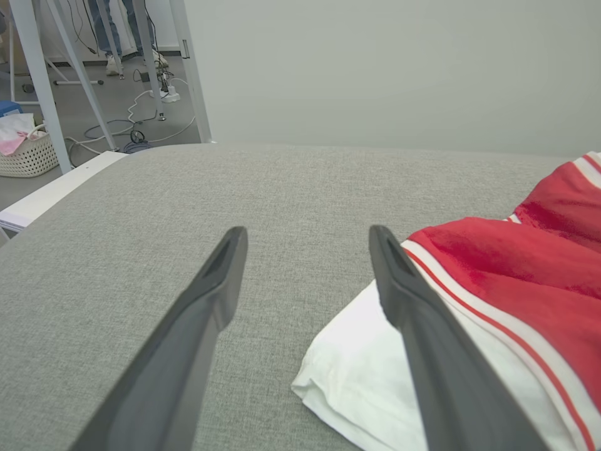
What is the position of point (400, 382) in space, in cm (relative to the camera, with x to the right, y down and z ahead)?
(5.5, 8.6, 17.0)

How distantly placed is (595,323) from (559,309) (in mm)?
16

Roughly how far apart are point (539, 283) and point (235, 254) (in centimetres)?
19.0

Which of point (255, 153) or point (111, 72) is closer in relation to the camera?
point (255, 153)

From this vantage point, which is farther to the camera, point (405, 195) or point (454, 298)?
point (405, 195)

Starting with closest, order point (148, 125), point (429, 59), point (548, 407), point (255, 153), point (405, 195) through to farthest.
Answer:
point (548, 407), point (405, 195), point (255, 153), point (429, 59), point (148, 125)

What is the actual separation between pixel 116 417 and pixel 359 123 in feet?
2.143

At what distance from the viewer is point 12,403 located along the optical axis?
0.168 meters

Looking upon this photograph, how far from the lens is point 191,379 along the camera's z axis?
64 millimetres

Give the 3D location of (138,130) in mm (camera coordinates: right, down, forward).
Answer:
(-780, -458, 1426)

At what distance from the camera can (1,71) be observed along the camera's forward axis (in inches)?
77.47

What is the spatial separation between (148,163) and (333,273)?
306mm

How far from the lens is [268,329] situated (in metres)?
0.198

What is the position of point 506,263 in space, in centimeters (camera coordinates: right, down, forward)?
(13.3, 2.4, 19.8)

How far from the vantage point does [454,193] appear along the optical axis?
0.997 feet

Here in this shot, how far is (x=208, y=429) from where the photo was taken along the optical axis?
15.9 centimetres

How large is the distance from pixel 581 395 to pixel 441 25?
0.563 metres

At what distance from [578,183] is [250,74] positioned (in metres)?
0.562

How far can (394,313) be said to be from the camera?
0.082 metres

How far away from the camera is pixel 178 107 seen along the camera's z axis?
1.682 meters

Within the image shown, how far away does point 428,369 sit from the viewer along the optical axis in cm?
6.5

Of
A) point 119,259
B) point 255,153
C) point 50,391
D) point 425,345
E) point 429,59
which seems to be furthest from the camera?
point 429,59

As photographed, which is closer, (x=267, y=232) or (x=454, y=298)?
(x=454, y=298)
